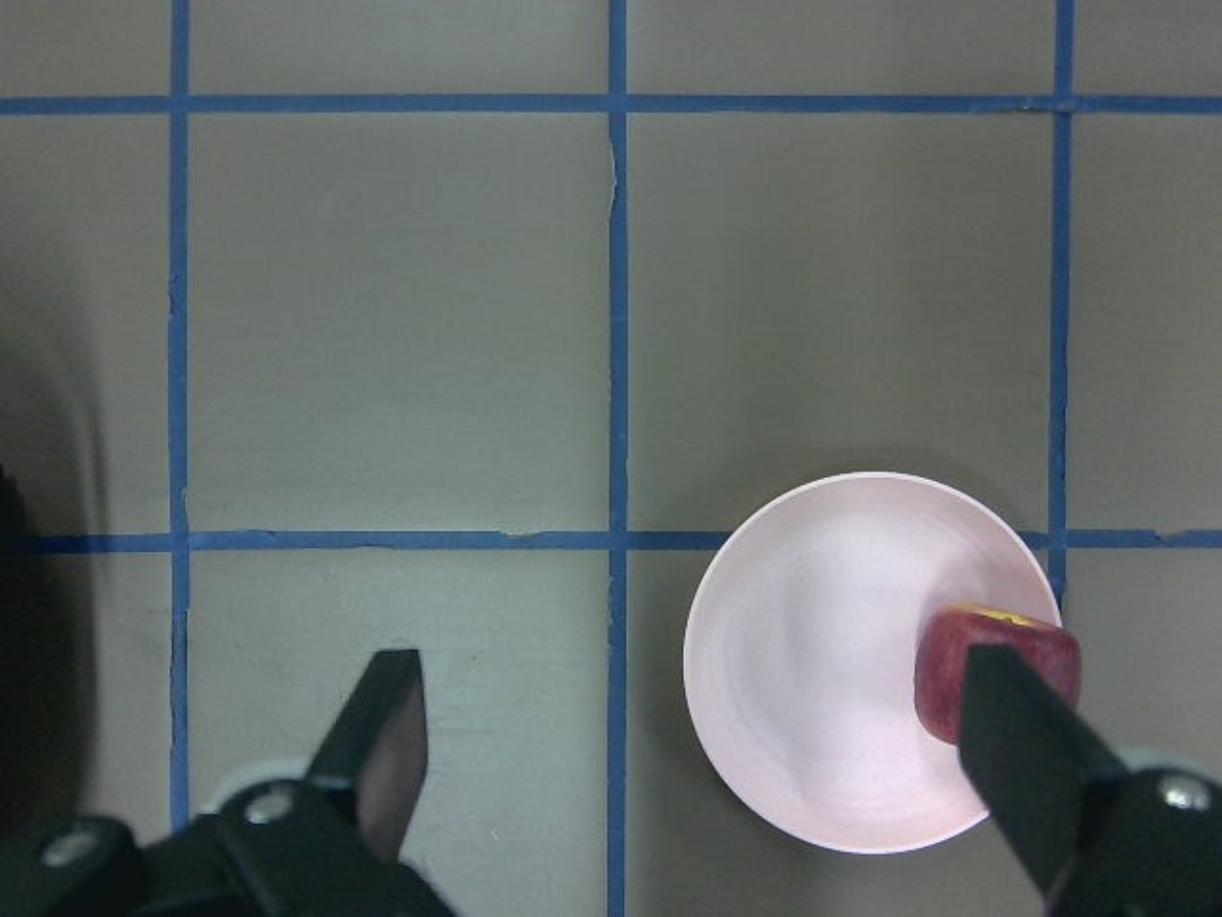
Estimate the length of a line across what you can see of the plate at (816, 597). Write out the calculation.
True span: about 19.4 cm
Edges: (791, 833), (926, 480)
Span in the image = sqrt((926 - 791)^2 + (833 - 480)^2) = 378 px
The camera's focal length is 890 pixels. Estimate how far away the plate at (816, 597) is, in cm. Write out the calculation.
Depth = focal length * true span / span in the image = 890 * 19.4 / 378 = 45.7 cm
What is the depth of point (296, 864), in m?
0.09
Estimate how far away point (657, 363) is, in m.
0.48
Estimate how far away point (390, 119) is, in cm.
48.2
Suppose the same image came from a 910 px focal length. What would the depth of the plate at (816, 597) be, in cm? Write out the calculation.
Depth = focal length * true span / span in the image = 910 * 19.4 / 378 = 46.7 cm
